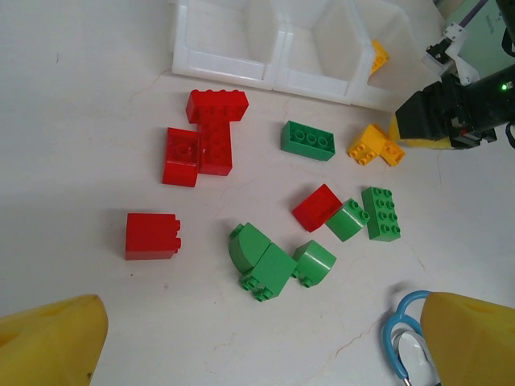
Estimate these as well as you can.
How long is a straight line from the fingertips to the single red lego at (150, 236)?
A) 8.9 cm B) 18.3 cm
B
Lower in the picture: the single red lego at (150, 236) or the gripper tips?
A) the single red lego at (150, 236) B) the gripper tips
B
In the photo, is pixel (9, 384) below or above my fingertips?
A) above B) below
B
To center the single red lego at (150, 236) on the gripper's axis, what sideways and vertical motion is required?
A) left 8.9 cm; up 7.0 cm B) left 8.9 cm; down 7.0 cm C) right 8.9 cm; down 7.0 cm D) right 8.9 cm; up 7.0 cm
B
